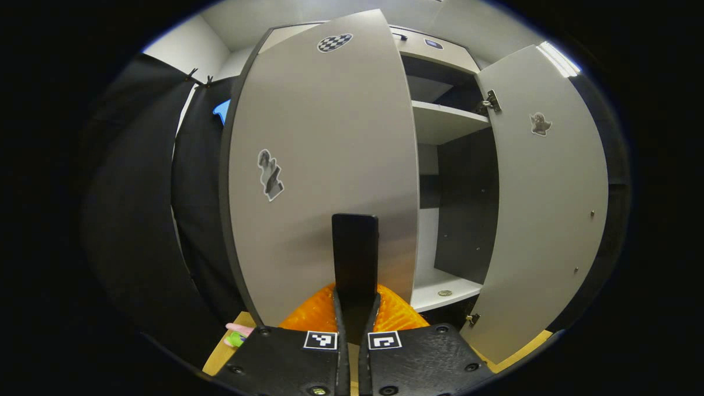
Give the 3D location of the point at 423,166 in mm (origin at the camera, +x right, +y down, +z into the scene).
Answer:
(206, -104, 506)

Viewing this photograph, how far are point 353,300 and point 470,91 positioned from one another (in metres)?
0.489

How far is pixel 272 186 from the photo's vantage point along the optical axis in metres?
0.164

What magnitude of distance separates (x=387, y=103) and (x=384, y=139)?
0.140ft

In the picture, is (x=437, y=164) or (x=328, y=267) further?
(x=437, y=164)

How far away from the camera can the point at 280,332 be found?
60 mm

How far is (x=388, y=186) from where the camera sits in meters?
0.156

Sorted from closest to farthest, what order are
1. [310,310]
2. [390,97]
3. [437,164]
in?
[310,310] → [390,97] → [437,164]

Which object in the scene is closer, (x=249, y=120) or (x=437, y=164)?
(x=249, y=120)

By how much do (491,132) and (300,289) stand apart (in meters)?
0.435

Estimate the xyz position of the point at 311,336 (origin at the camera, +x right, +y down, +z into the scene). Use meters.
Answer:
(-0.019, 0.070, 0.060)

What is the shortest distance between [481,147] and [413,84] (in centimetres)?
24.4

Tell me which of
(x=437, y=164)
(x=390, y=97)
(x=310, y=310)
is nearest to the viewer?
(x=310, y=310)

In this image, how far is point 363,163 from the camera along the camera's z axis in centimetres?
15.7

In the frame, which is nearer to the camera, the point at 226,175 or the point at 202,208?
the point at 226,175

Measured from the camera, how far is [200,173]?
56.1 centimetres

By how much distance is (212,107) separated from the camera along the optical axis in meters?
0.536

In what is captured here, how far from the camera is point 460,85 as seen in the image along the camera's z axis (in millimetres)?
317

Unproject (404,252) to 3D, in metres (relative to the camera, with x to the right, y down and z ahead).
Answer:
(0.046, 0.054, 0.154)

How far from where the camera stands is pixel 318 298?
110 mm

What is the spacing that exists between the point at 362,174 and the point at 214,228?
70.4cm

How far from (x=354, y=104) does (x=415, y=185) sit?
102 millimetres

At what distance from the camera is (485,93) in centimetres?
24.9
